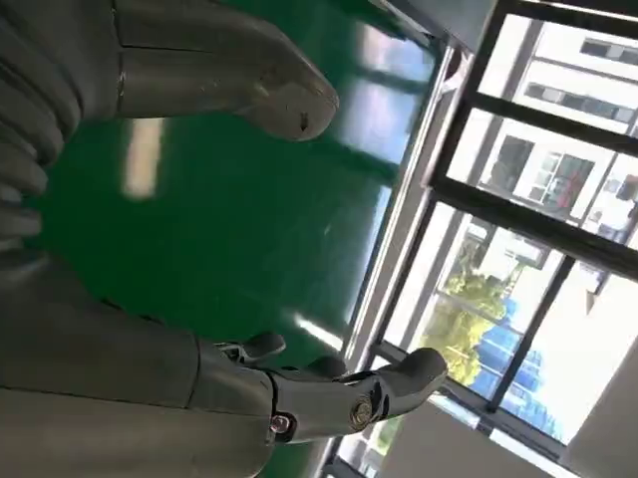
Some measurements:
> I'm trying to figure out if the surface at column 614, row 26 or the surface at column 478, row 21 is closer to the camera. Which?
[1] the surface at column 478, row 21 [2] the surface at column 614, row 26
1
> I'm trying to tell which is farther from the camera, the surface at column 419, row 102 or the surface at column 424, row 341.
[1] the surface at column 424, row 341 [2] the surface at column 419, row 102
1
> Is the separation between the surface at column 610, row 27 and the camera under 5.1 metres?
[1] Yes [2] No
1
> How far apart, point to point, are the surface at column 614, row 26 and the surface at column 419, row 102?
[1] 3.1 metres [2] 5.1 metres [3] 1.1 metres [4] 1.9 metres
1
